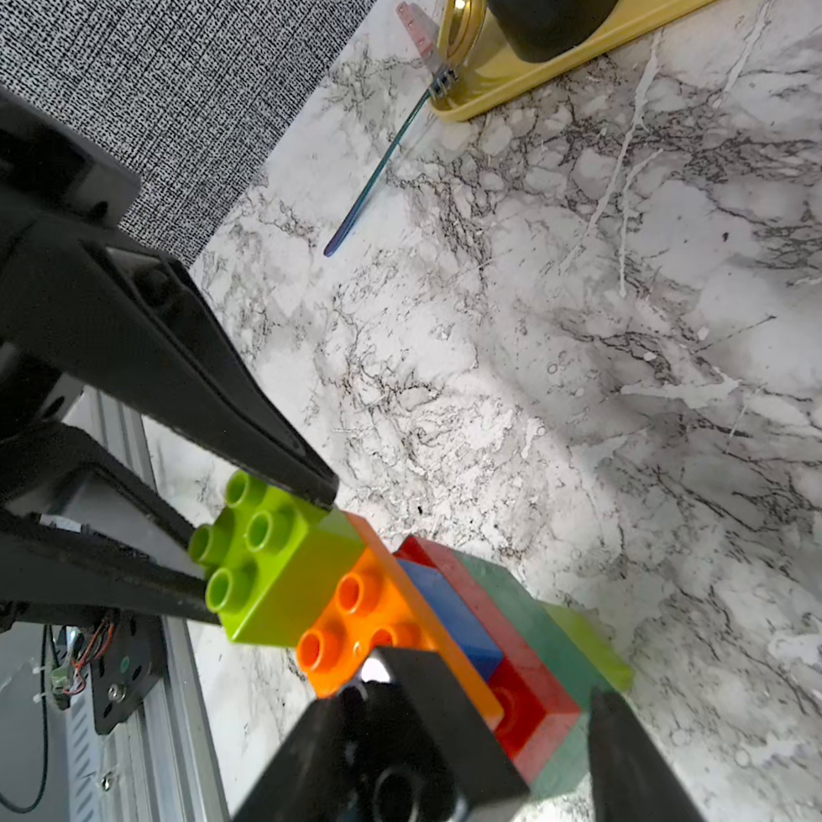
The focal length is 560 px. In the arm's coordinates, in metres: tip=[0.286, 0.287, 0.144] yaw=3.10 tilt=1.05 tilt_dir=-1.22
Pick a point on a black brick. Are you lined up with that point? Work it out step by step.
Black brick: pixel (418, 764)
Going straight down, the gripper lands at: (467, 736)
Offset right in the picture ≈ -0.001 m
Offset up in the picture ≈ -0.004 m
Picture right, in the arm's axes = (cos(yaw), sin(yaw)) = (cos(3.10), sin(3.10)) = (-0.999, 0.042)
Picture up, in the arm's axes = (-sin(yaw), cos(yaw)) = (-0.042, -0.999)
Move = offset right × picture right + offset up × picture up = -0.001 × (-0.999, 0.042) + (-0.004) × (-0.042, -0.999) = (0.001, 0.004) m
New position = tip + move = (0.286, 0.287) + (0.001, 0.004) = (0.287, 0.291) m
Length of the move = √(0.001² + 0.004²) = 0.004 m
Lined up (within 0.02 m)? 0.004 < 0.02, so yes
